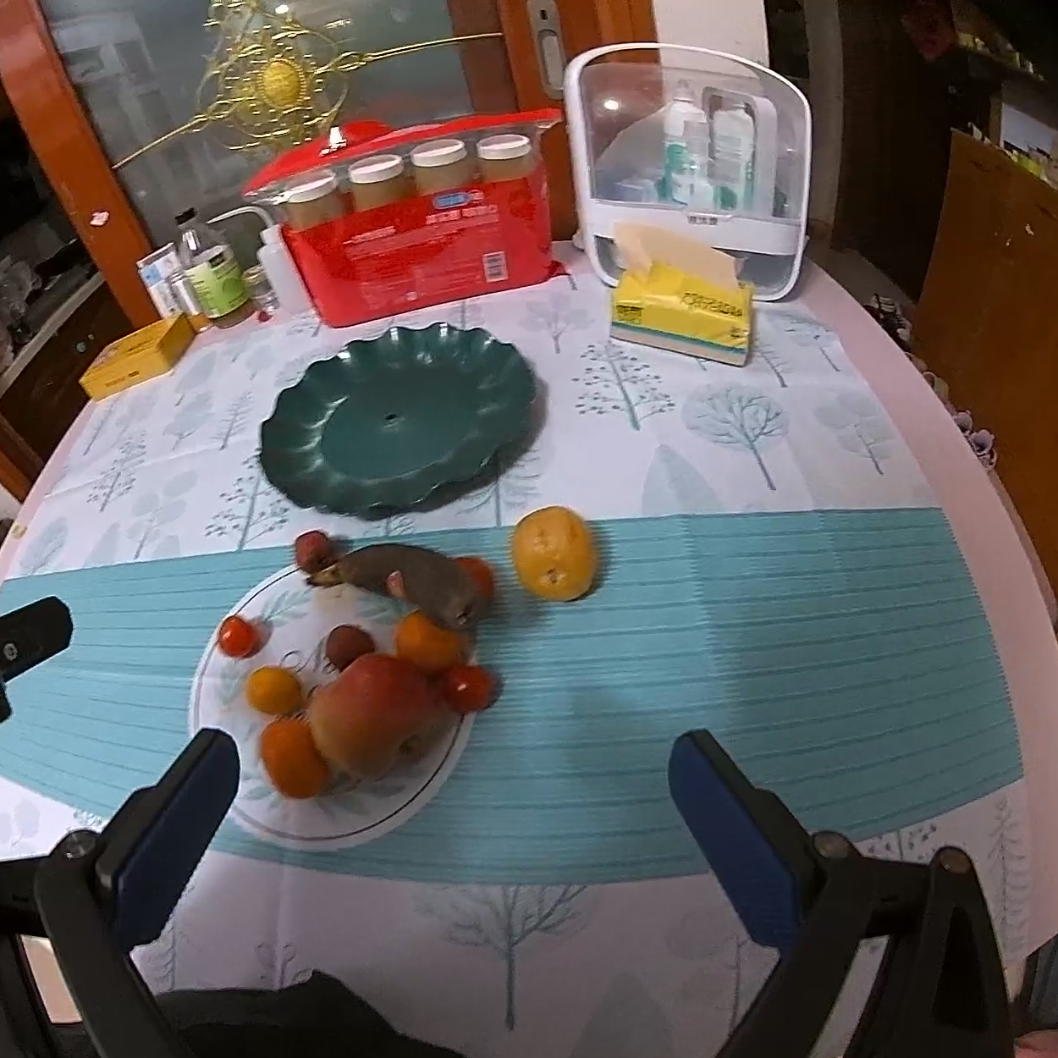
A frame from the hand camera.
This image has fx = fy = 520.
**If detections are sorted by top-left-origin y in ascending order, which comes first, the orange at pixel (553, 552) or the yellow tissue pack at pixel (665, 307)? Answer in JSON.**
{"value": "the yellow tissue pack"}

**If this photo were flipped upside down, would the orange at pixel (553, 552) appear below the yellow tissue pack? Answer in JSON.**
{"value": "no"}

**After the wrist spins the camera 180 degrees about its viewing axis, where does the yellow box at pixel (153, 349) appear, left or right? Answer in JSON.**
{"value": "right"}

